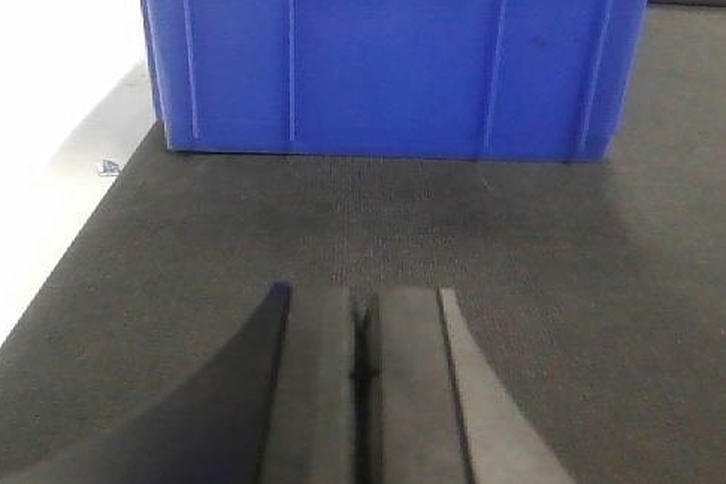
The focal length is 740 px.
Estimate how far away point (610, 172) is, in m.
0.51
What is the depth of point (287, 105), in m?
0.49
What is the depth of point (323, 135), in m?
0.51
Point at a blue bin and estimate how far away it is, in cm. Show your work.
Location: (401, 20)
Edges: (141, 3), (642, 17)
Apparent size = sqrt((642 - 141)**2 + (17 - 3)**2) = 501 px
Real size ~ 31.7 cm
Distance = focal length * real size / apparent size = 740 * 31.7 / 501 = 46.8 cm
